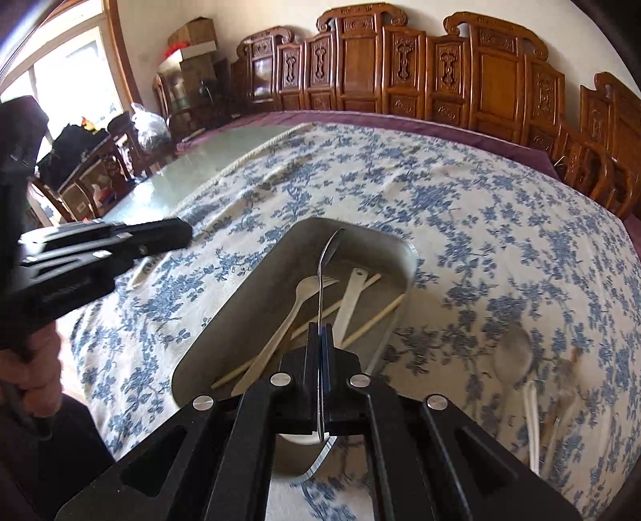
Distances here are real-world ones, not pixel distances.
Next, the distance between the spot at [223, 133] and the spot at [335, 111]. No need to be exact.
=> approx 71 cm
Report the depth value at the spot at [335, 111]. No need to be exact.
=> Approximately 117 cm.
Which sits further from the lens, the spot at [223, 133] or the spot at [306, 313]?
=> I'd go with the spot at [223, 133].
Determine whether the spot at [319, 71] is positioned farther from the camera than the spot at [222, 259].
=> yep
Based on this photo, what's the distance between the spot at [306, 313] and the spot at [319, 71]? No need to be exact.
=> About 144 cm apart.
Q: distance between the spot at [159, 134] and the spot at [222, 259]? No need to be exact.
=> Looks like 171 cm.
